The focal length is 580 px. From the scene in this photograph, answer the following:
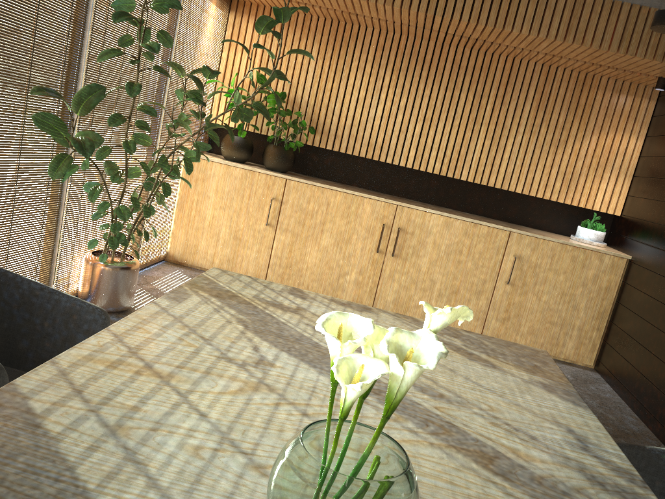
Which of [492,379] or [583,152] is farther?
[583,152]

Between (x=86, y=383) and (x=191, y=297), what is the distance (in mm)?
960

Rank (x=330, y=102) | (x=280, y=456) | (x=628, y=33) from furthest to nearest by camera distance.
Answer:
(x=330, y=102)
(x=628, y=33)
(x=280, y=456)

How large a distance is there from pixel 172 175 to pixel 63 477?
153 inches

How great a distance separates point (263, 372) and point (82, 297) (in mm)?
3208

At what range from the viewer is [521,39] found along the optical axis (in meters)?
5.49

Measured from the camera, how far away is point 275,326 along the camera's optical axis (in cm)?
241

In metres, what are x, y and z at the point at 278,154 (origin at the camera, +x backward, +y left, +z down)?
(-6.37, 0.59, -1.05)

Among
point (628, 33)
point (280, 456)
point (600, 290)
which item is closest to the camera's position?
point (280, 456)

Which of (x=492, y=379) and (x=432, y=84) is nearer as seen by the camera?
(x=492, y=379)

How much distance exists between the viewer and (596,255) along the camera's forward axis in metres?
6.00

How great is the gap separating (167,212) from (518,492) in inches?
212

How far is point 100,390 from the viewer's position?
1573mm

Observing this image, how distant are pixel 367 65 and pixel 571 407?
5.12 meters

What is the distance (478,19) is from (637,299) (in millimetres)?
3095

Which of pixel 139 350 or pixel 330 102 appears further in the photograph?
pixel 330 102

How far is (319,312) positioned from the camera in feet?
9.03

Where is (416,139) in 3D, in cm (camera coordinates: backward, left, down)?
(-663, -97, -127)

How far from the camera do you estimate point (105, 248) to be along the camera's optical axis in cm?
463

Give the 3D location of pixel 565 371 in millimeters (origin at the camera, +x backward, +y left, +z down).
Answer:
(-5870, -2373, 1248)

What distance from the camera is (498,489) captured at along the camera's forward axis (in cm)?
153

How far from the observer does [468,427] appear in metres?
1.87

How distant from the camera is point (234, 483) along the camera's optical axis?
1302 millimetres
